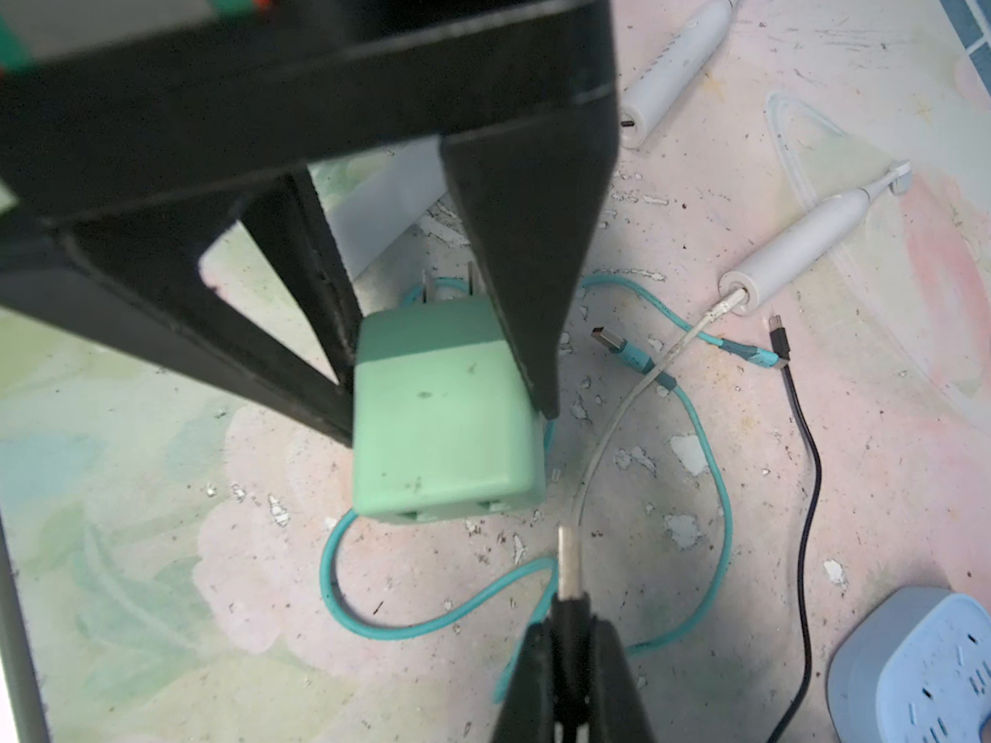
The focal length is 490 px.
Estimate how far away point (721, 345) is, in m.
0.270
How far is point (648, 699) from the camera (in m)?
0.207
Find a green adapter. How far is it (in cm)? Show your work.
Position in the image: (448, 425)
Opposite edges: (354, 412), (532, 407)
Span in the image = sqrt((532 - 354)**2 + (412 - 407)**2) = 178 px
Physical span ~ 3.8 cm
Depth = focal length * physical span / span in the image = 490 * 3.8 / 178 = 10.5 cm
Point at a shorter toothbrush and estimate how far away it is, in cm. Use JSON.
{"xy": [656, 89], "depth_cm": 28.6}
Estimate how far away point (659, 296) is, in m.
0.266
